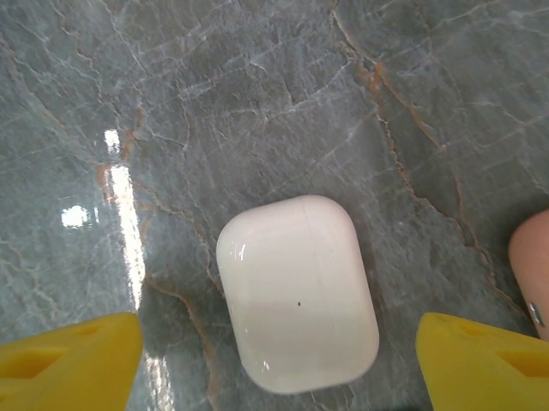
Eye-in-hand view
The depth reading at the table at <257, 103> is 117 mm.
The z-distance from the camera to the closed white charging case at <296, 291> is 100 mm.
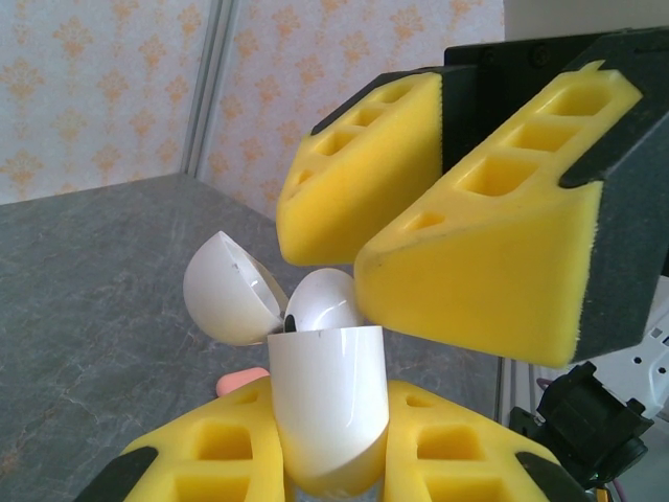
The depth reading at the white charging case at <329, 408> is 65 mm.
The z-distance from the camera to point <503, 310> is 67 mm.
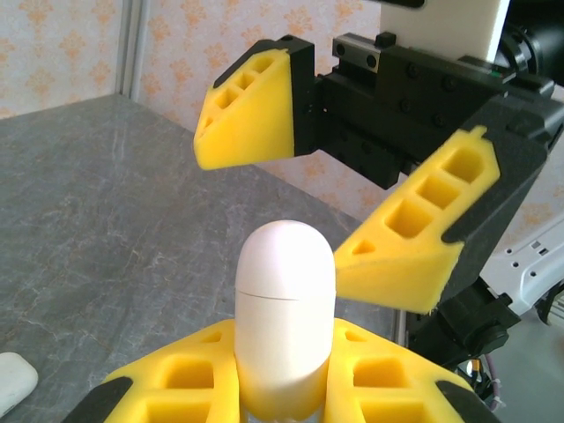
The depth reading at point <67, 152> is 555 mm.
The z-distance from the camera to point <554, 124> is 101 mm.
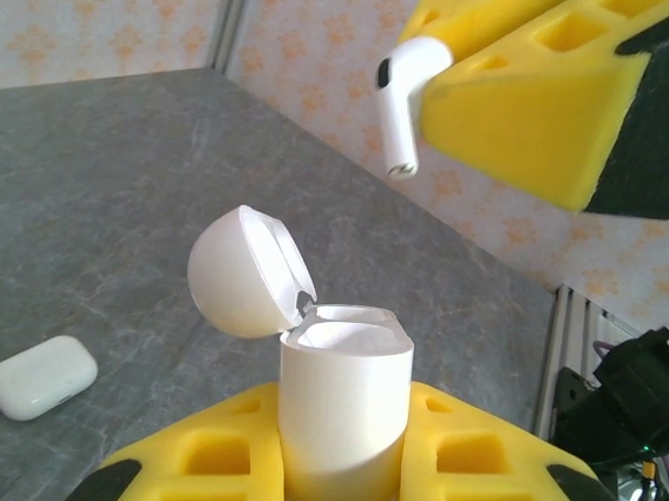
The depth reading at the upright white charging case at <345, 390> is 64 mm.
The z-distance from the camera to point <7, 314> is 345 mm.
